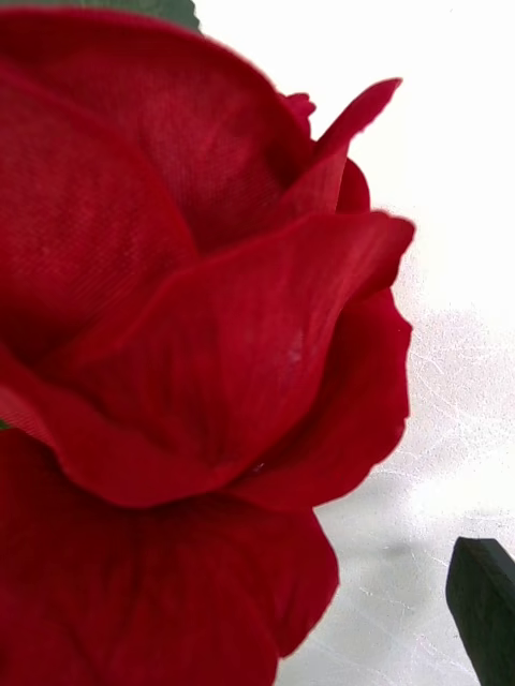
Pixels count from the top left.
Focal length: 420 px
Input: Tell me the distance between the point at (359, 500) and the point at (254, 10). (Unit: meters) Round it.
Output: 0.12
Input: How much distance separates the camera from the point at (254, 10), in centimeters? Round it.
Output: 9
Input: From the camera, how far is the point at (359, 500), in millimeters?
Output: 112
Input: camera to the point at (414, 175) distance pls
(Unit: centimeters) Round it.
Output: 10
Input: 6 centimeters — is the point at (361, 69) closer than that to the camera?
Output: no
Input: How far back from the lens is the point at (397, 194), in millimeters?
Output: 100
